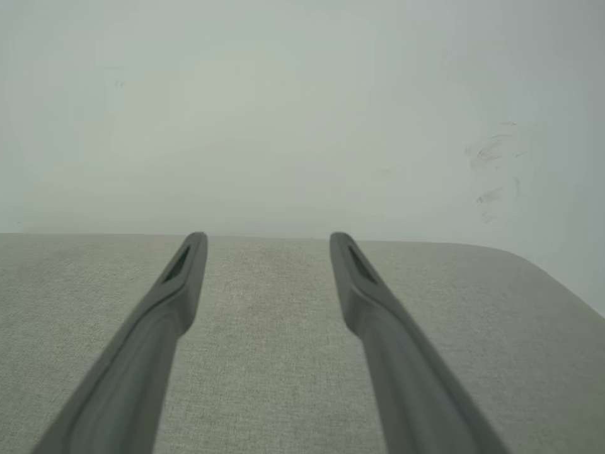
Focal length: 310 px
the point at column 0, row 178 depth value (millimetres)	653
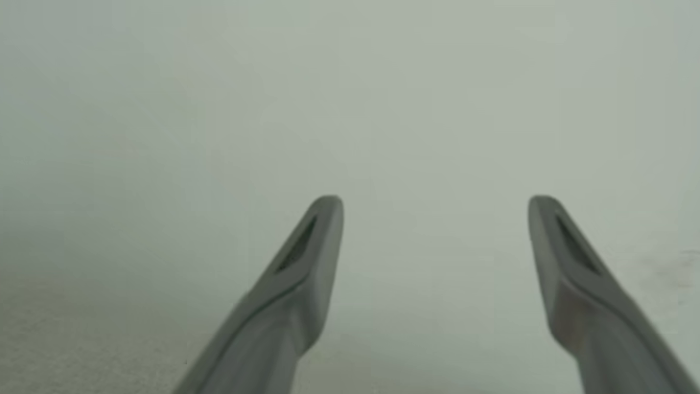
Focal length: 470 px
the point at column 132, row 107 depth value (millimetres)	540
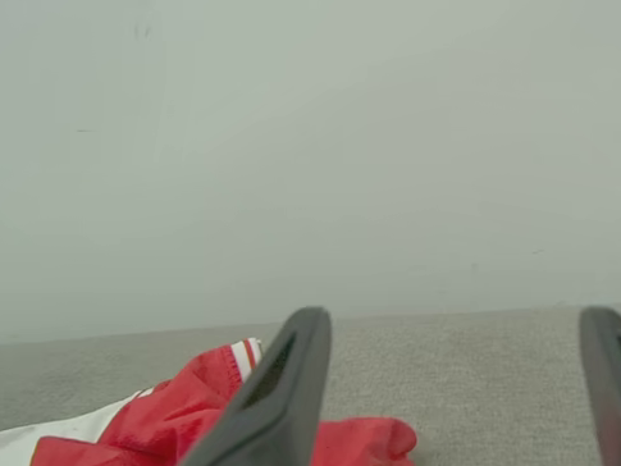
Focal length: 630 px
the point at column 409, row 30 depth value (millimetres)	613
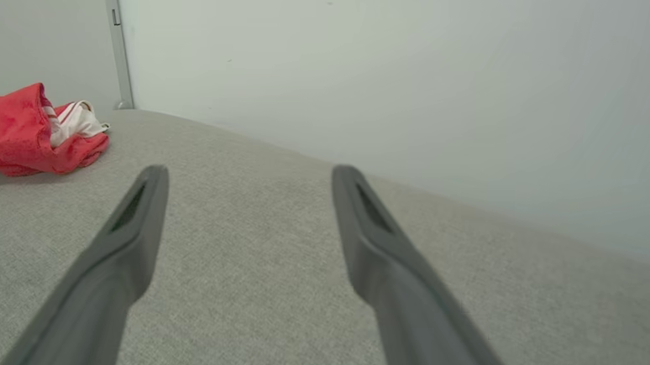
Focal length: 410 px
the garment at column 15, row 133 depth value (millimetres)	344
